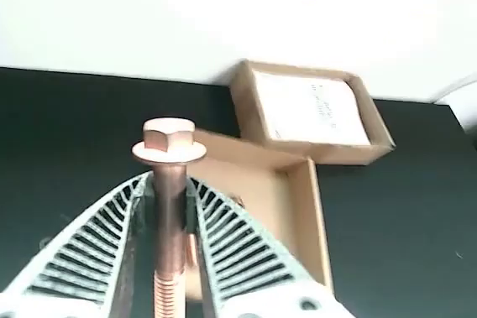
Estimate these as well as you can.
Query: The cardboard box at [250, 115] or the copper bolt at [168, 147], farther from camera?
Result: The cardboard box
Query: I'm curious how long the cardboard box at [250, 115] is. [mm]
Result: 189 millimetres
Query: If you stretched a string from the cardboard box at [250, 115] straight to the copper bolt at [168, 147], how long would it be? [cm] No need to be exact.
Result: 32 centimetres
